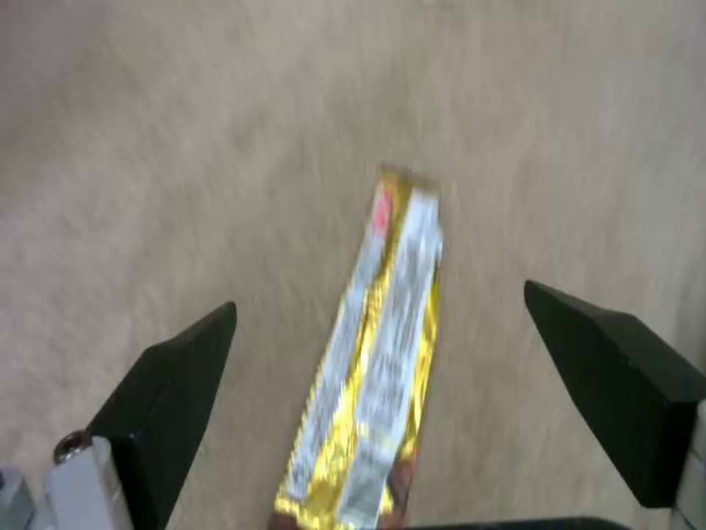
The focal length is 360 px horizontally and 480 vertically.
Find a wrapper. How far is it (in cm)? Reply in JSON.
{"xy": [354, 453], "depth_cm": 20.1}
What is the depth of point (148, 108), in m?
0.279
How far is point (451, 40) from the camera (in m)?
0.333
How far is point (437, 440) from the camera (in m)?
0.216
